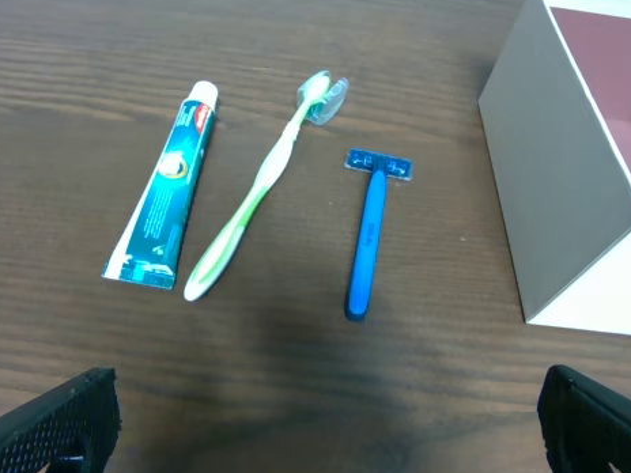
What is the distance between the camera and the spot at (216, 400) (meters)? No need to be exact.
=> about 0.20 meters
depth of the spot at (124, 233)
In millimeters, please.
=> about 229 millimeters
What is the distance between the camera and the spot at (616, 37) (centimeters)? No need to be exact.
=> about 28 centimeters
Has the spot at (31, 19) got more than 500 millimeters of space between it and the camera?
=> nope
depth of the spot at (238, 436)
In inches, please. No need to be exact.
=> about 7 inches
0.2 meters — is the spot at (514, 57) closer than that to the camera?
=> nope
